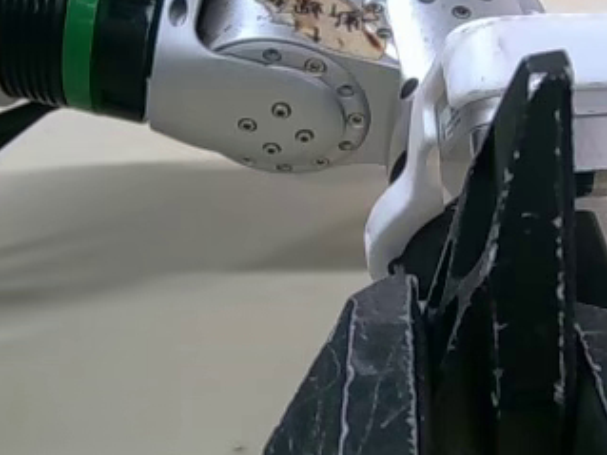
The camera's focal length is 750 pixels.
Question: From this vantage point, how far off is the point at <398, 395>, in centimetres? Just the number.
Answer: 6.5

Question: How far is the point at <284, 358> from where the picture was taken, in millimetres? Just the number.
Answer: 227

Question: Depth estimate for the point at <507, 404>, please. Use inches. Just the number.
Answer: 2.7

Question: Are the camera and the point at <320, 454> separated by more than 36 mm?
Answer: yes

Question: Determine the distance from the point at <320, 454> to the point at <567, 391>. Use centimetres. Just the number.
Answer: 2.4

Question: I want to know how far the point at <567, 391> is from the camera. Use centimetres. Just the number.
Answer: 6.8

